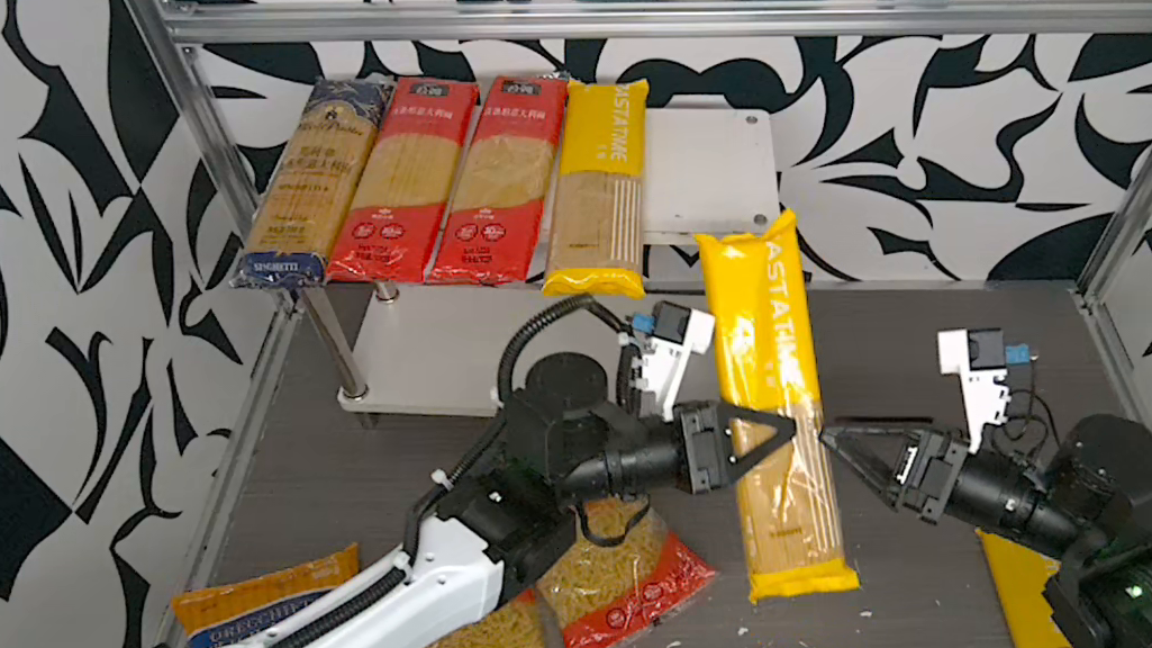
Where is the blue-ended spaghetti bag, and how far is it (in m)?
(307, 194), 0.801 m
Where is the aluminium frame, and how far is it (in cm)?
(198, 19), 94.6 cm
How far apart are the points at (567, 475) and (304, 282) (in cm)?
32.5
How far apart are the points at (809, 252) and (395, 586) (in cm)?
88.5
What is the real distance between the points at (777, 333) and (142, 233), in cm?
74.4
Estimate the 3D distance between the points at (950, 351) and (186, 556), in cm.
91.4
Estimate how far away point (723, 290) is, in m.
0.68
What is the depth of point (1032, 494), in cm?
60.9
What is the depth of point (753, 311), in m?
0.67
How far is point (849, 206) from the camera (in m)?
1.19
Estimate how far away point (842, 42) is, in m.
1.01
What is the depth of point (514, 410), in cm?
56.9
